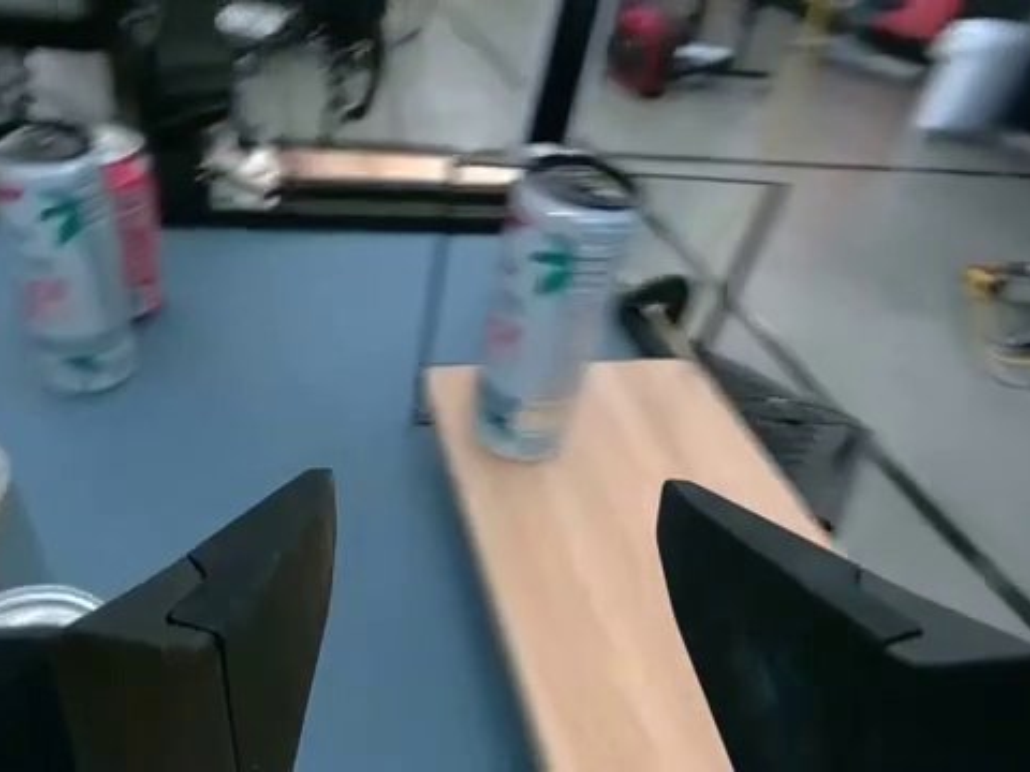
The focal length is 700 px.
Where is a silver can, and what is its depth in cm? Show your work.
Pixel: (539, 307)
Edge pixels: (501, 456), (590, 155)
Size in the image = sqrt((590 - 501)^2 + (456 - 155)^2) = 314 px
Real size ≈ 16.3 cm
Distance = focal length * real size / size in the image = 700 * 16.3 / 314 = 36.3 cm
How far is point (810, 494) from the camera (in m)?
0.90
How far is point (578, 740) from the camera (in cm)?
27.3
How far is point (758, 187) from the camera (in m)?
3.20
